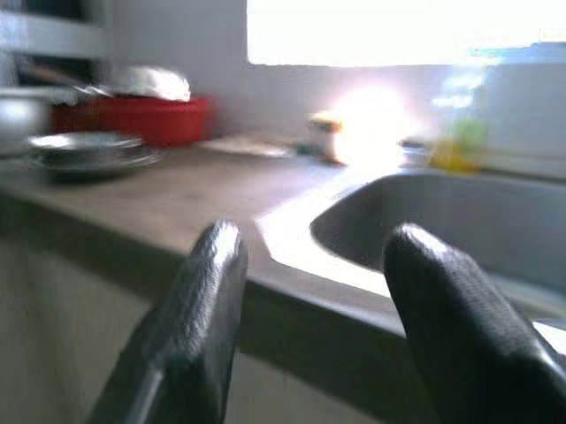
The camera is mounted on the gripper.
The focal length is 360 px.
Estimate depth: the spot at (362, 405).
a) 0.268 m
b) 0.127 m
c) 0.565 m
a
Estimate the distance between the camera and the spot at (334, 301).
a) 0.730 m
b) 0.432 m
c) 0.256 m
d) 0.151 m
c
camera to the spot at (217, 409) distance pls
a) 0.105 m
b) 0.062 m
b
